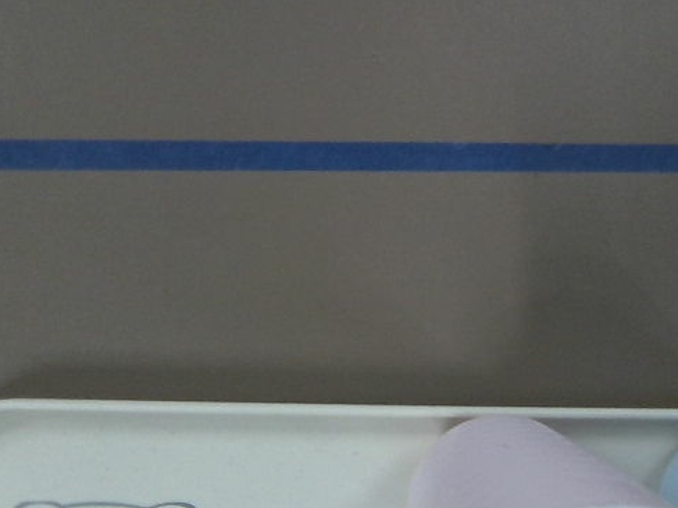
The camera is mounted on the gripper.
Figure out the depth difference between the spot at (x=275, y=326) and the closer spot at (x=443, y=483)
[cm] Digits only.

3.0

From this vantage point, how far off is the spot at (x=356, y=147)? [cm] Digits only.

22.0

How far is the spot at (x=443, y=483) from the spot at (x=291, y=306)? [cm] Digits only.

7.5

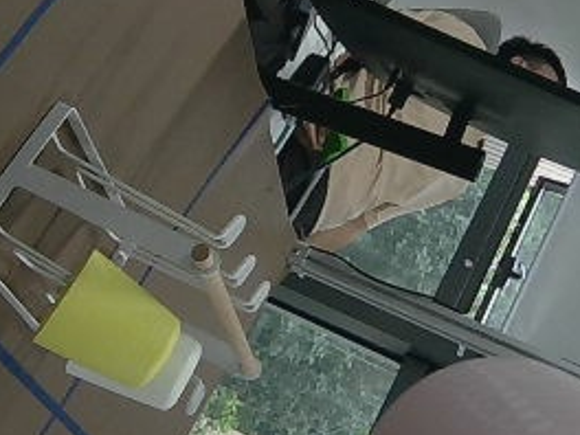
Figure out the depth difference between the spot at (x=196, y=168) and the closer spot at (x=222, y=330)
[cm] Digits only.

23.9

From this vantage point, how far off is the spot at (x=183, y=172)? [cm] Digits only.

102.7

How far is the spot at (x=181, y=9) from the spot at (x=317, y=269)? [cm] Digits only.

63.9

